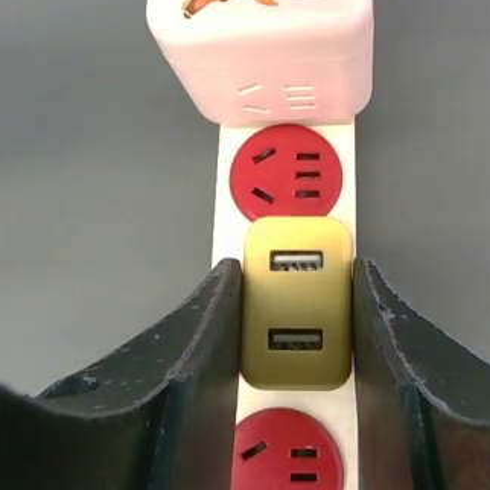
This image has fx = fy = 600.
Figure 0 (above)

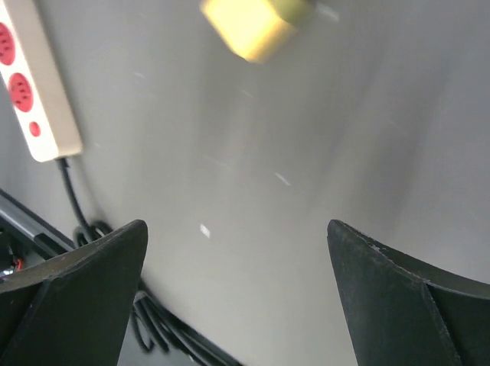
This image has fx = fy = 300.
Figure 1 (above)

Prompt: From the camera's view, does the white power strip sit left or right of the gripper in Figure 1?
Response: left

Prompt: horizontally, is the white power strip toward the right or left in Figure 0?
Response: right

